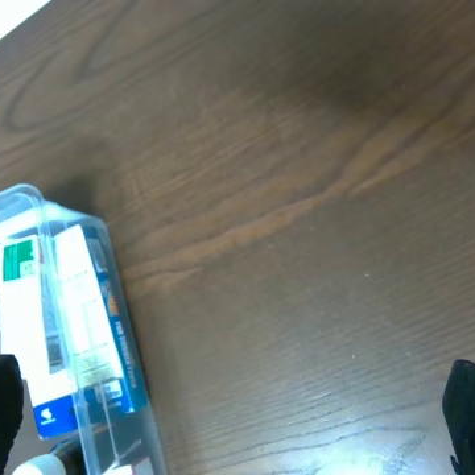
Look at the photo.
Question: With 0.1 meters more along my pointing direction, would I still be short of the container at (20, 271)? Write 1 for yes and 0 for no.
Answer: 1

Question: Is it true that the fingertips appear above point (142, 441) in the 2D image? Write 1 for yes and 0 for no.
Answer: 1

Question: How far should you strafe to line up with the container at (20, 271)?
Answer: Left 0.186 meters

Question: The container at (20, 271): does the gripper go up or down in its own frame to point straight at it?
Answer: Down

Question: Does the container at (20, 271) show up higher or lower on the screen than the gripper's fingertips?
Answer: Higher

